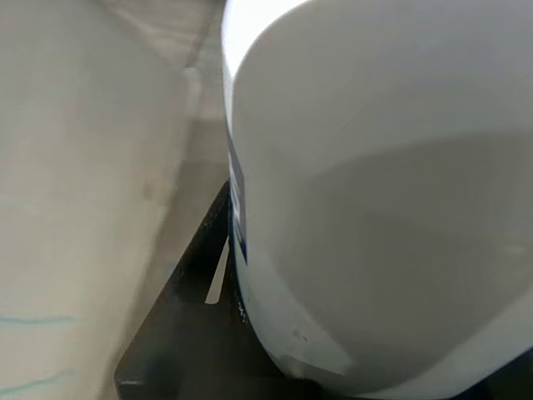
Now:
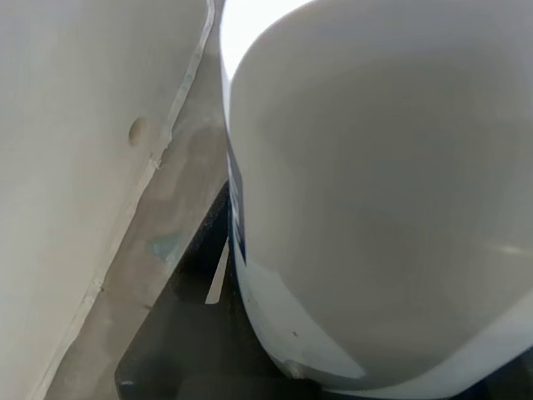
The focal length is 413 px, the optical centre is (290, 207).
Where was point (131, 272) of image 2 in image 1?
[155, 295]
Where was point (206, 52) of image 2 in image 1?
[195, 118]
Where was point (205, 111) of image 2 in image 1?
[198, 165]
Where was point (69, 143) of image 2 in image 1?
[107, 210]
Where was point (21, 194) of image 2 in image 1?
[81, 251]
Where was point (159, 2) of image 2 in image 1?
[158, 94]
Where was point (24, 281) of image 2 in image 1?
[85, 310]
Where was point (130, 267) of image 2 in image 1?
[153, 291]
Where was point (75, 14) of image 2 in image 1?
[106, 125]
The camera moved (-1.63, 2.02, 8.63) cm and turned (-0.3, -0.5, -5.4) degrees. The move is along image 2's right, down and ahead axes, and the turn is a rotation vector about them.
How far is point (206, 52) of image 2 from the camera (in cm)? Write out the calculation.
Same point in image 1: (195, 118)
Lens distortion: small
Without the rotation = (195, 118) rotated by (0.3, 0.5, 5.4) degrees = (208, 108)
Shift in y = 108 - 52 = 56 px
Pixels from centre = 108 - 207 = -99 px
Depth = (focal length × move down - pixels from centre × move ahead) / shift = (413 × 2.02 - (-99) × 8.63) / 56 = (834.26 - (-854.37)) / 56 = 1688.63 / 56 = 30.2 cm
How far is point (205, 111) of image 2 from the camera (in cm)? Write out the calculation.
Same point in image 1: (198, 165)
Lens distortion: small
Without the rotation = (198, 165) rotated by (0.3, 0.5, 5.4) degrees = (206, 155)
Shift in y = 155 - 111 = 44 px
Pixels from centre = 155 - 207 = -52 px
Depth = (focal length × move down - pixels from centre × move ahead) / shift = (413 × 2.02 - (-52) × 8.63) / 44 = (834.26 - (-448.76)) / 44 = 1283.02 / 44 = 29.2 cm
